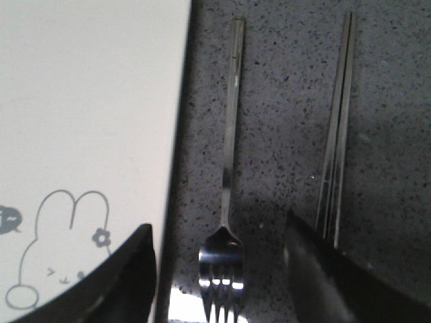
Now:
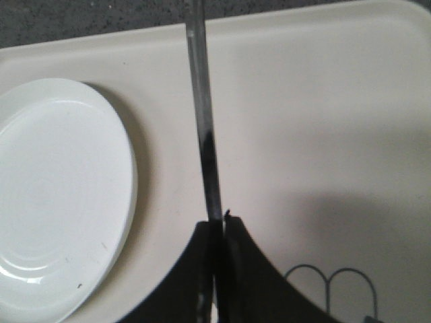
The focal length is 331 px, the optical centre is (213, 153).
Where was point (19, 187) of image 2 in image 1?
out of view
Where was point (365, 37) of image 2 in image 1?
out of view
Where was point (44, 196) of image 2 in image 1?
out of view
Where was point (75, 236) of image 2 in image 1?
out of view
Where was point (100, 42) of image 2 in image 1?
out of view
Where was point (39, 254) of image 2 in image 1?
out of view
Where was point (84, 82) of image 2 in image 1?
out of view
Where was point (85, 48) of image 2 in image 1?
out of view
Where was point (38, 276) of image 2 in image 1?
out of view
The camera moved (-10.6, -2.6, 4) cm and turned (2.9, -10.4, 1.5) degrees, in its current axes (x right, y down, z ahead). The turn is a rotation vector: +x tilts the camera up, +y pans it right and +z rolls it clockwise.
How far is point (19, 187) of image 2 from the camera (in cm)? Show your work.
In image 1: out of view, so can't triangulate
Depth by eye ≈ 26.6 cm
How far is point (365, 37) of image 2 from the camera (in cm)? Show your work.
In image 1: out of view, so can't triangulate
Depth by eye ≈ 20.7 cm
